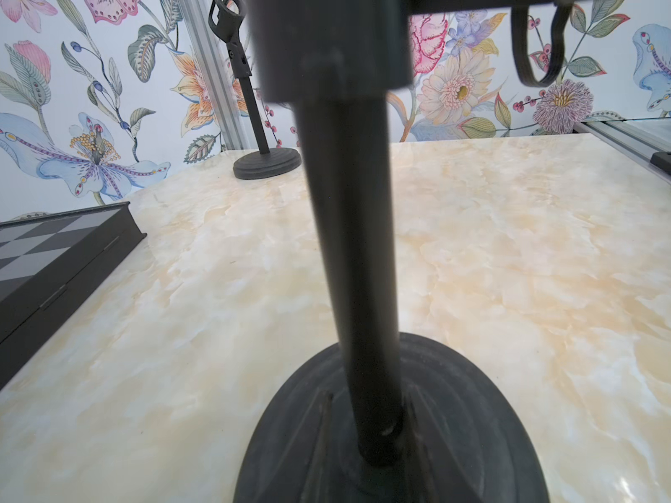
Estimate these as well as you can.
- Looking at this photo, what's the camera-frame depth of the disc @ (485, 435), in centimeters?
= 10.0
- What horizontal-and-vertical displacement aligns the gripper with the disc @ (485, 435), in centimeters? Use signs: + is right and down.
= 4.2, 1.4
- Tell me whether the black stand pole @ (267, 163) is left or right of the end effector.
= left
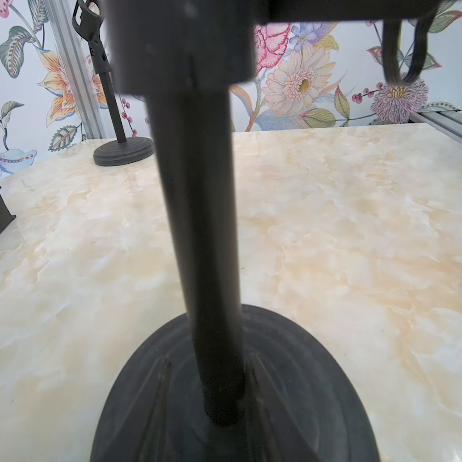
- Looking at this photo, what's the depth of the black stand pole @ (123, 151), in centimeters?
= 45.4
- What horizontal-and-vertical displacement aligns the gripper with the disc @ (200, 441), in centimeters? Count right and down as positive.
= -0.3, 1.2
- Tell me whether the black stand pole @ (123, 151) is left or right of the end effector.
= left
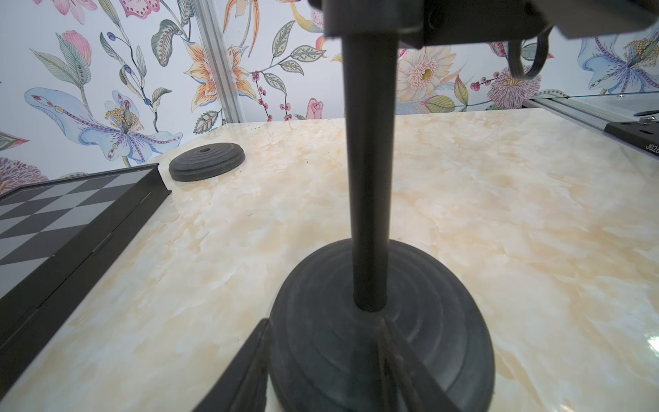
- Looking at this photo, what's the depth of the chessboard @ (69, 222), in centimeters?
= 18.8
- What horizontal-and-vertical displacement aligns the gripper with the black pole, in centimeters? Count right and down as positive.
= 1.1, -9.3
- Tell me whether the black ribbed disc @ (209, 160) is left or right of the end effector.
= left
